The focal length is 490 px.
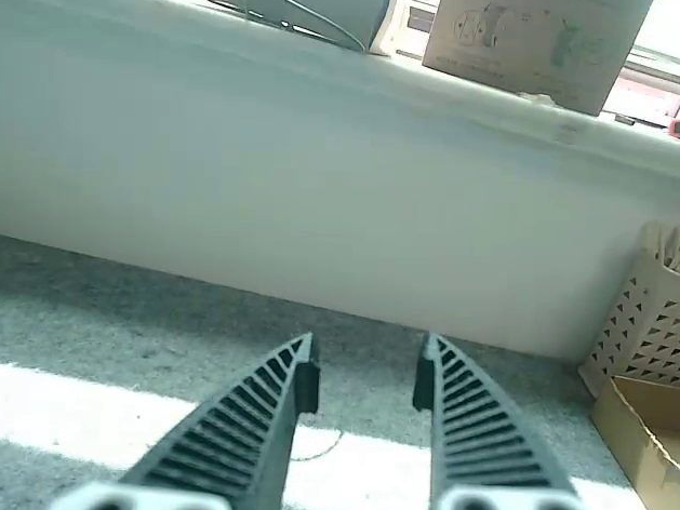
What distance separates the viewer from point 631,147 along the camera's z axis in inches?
17.26

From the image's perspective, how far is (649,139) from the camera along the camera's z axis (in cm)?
43.5

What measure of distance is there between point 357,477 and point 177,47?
0.384 m

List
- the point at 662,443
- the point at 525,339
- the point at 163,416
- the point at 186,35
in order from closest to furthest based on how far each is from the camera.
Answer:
the point at 163,416, the point at 186,35, the point at 662,443, the point at 525,339

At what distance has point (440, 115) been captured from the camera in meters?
0.453

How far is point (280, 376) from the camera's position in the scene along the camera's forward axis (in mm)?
114

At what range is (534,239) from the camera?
1.644 ft

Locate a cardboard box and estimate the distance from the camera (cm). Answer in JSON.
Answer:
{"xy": [537, 44], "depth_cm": 47.2}

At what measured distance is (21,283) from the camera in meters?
0.457

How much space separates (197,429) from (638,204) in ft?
1.686

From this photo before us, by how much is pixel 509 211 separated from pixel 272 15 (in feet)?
0.944

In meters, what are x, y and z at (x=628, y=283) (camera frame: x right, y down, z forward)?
(0.301, 0.030, 0.502)

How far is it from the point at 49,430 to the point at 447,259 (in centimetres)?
37.5

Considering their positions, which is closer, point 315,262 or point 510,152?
point 510,152

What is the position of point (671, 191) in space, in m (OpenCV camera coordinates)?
(0.328, -0.063, 0.474)

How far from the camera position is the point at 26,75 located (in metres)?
0.451

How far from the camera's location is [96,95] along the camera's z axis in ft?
1.500

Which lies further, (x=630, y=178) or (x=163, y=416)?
(x=630, y=178)
